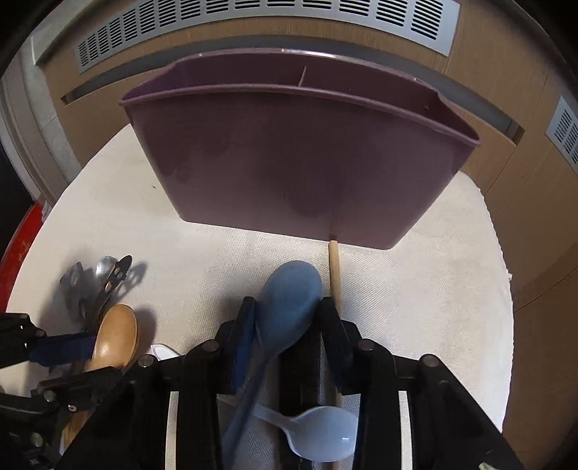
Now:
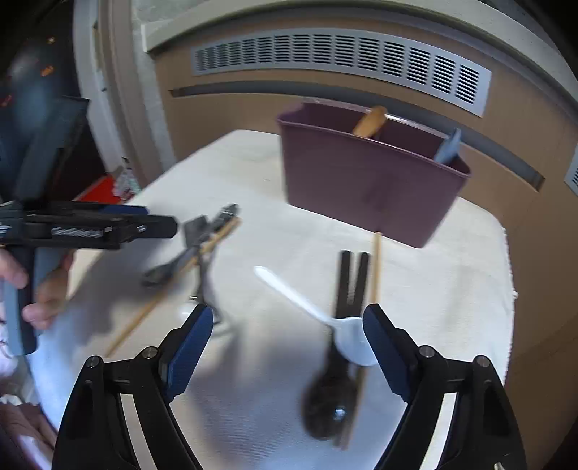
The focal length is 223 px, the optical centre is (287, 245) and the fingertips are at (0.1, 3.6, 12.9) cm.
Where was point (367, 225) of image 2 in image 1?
[311, 229]
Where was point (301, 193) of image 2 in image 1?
[194, 204]
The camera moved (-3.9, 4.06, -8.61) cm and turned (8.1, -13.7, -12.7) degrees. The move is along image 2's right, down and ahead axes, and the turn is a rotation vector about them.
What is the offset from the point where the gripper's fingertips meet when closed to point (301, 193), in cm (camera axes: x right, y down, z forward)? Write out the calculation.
Match in image 1: (194, 204)
Lens distortion: too large to triangulate
Depth by eye ≈ 24.0 cm
Right of the camera = (x − centre x) × depth / focal length = (301 − 287) × 24.0 / 223 = 1.5 cm
Down from the camera = (y − centre y) × depth / focal length = (193 − 245) × 24.0 / 223 = -5.6 cm
From the fingertips = (right, down, depth) − fingertips = (1.5, -5.6, 24.0) − (0.1, 3.6, 12.9) = (1.4, -9.2, 11.1) cm
Between the fingers? no
